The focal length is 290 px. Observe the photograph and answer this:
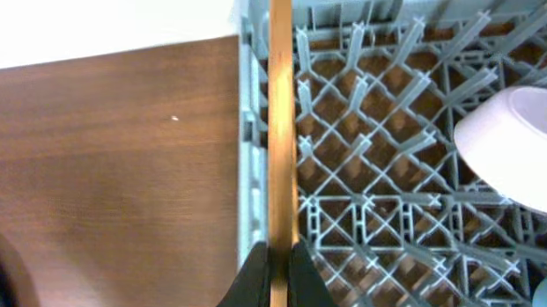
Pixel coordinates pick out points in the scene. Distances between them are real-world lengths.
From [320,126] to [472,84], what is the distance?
0.16 meters

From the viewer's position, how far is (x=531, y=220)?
0.29 metres

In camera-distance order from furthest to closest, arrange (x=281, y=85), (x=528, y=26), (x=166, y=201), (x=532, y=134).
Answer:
(x=166, y=201), (x=528, y=26), (x=532, y=134), (x=281, y=85)

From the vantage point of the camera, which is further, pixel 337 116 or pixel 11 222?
pixel 11 222

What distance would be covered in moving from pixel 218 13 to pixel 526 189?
0.35 meters

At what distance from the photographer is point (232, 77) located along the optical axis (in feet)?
1.28

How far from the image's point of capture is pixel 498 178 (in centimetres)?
23.0

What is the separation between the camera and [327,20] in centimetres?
33.2

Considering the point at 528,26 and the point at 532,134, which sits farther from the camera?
the point at 528,26

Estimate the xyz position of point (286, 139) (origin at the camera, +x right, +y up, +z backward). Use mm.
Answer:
(4, 4, -87)

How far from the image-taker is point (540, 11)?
0.26 metres

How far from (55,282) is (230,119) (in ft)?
1.08

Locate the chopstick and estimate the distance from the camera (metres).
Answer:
(279,127), 0.087 metres

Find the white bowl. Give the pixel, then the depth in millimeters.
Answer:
(514, 144), 221 millimeters

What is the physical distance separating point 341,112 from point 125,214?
317 mm

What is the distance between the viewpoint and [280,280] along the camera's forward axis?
8.9 centimetres

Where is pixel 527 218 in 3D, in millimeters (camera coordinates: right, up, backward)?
(261, -67, -291)

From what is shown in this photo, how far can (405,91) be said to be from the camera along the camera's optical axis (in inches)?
11.84

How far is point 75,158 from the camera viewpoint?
1.360 ft
